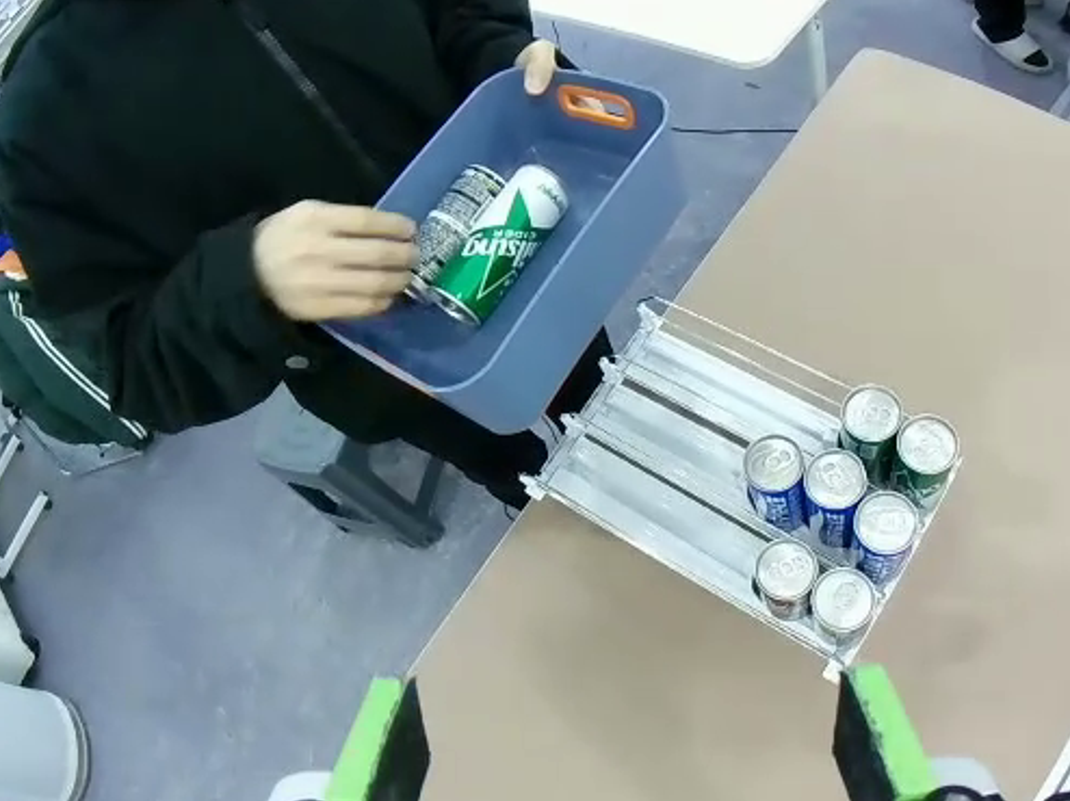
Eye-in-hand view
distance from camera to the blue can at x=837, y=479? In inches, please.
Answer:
Approx. 24.2 inches.
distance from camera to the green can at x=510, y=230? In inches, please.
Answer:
Approx. 22.8 inches.
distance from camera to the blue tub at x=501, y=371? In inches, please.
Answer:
Approx. 20.2 inches.
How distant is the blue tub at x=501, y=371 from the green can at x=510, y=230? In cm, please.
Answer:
Approx. 13.3 centimeters.
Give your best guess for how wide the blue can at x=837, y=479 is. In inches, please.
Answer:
Approx. 1.7 inches.
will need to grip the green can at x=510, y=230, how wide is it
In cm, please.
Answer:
Approx. 5.1 centimeters.
